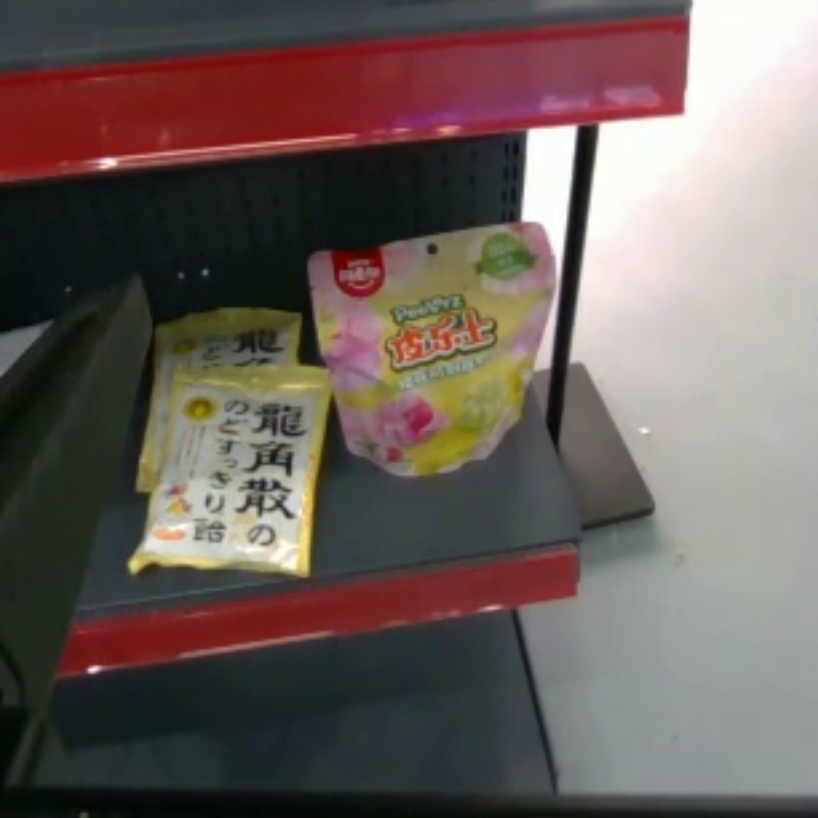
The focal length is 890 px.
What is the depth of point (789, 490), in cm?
132.1
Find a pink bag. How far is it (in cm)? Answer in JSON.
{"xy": [431, 351], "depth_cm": 64.5}
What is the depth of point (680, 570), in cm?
122.8
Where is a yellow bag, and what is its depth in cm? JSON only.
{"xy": [241, 471], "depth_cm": 69.7}
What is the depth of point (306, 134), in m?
0.353
